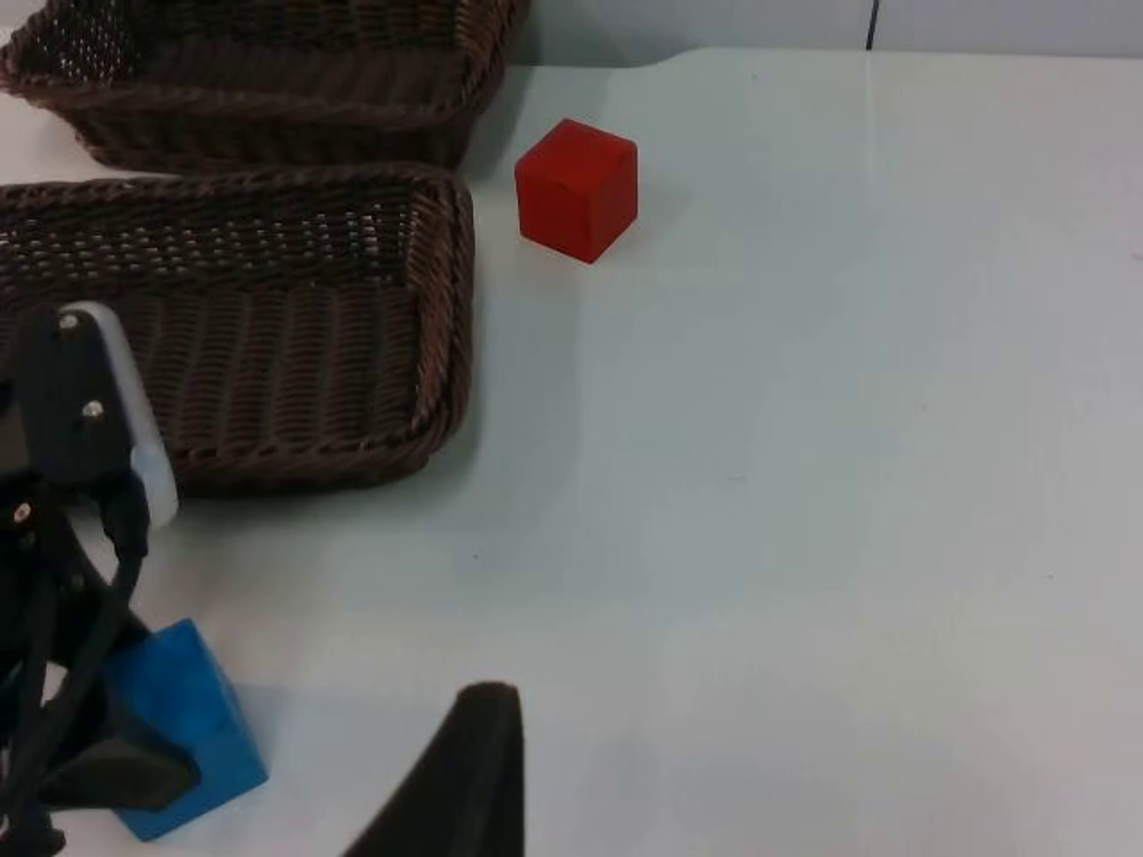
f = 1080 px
Someone behind the camera is looking at the blue cube at column 170, row 723. Which way should they turn their head to see the red cube at column 575, row 188, right or left?

Right

Turning the camera which way, right or left, would succeed in moving the blue cube at column 170, row 723 toward the centre of the frame?

Left

Counting pixel rows from the top of the image, which of the blue cube at column 170, row 723 or the red cube at column 575, row 188 has the lower row index?

The red cube

